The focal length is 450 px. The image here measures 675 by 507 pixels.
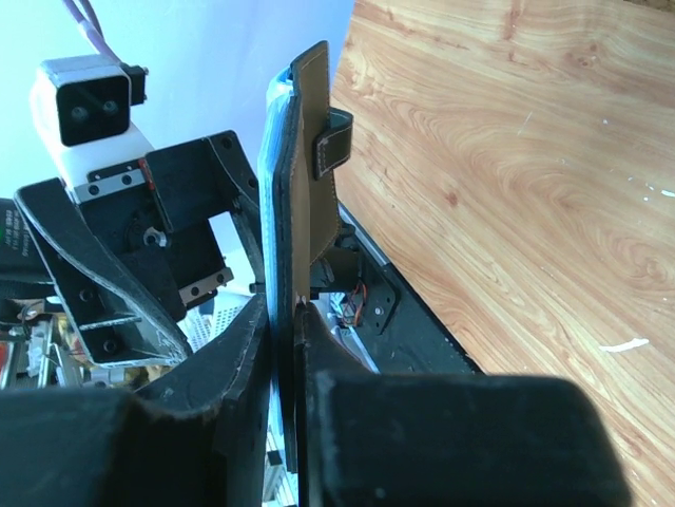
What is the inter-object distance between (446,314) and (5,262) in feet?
1.295

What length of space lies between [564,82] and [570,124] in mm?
34

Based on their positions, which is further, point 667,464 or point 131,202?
point 667,464

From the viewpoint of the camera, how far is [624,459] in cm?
32.9

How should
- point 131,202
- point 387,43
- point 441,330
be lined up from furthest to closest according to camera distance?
point 387,43 > point 441,330 > point 131,202

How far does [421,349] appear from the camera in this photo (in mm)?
519

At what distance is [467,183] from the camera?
1.521ft

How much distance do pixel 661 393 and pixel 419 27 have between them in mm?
433

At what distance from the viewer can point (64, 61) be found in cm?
22.8

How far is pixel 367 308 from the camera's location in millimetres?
608

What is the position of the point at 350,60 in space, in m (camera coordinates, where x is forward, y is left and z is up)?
(0.672, -0.019, 0.286)

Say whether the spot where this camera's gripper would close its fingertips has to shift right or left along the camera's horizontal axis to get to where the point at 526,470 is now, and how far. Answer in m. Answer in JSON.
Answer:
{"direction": "right", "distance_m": 0.030}

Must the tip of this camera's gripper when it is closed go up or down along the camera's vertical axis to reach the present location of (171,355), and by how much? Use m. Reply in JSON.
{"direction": "down", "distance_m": 0.028}

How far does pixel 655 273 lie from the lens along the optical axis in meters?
0.314

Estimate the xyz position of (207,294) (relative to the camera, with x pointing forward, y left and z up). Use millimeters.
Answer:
(284, 84, -26)

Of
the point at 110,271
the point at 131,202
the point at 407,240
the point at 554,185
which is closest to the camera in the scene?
the point at 110,271

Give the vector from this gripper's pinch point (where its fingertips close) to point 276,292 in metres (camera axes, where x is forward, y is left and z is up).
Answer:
(-0.038, -0.003, 0.008)

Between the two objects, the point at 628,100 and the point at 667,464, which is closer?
the point at 667,464

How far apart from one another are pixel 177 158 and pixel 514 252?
29.7 cm

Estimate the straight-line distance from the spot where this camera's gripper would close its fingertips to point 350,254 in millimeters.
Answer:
475

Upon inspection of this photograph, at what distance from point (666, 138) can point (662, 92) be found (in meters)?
0.031

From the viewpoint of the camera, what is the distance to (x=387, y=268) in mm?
580

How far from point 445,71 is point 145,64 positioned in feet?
1.460

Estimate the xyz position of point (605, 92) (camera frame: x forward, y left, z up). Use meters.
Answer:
(0.343, -0.195, 0.118)

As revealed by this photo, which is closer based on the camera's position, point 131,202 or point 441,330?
point 131,202

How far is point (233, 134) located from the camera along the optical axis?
0.286 meters

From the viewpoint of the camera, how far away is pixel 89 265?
0.206m
